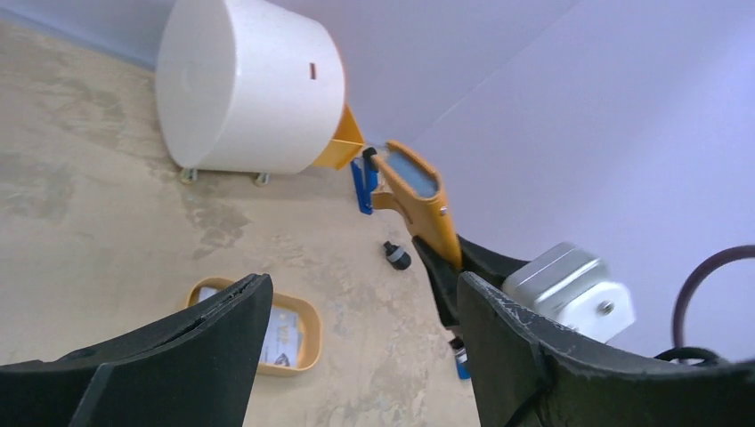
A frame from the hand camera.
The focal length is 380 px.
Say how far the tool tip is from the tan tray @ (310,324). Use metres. That's about 0.449 metres.
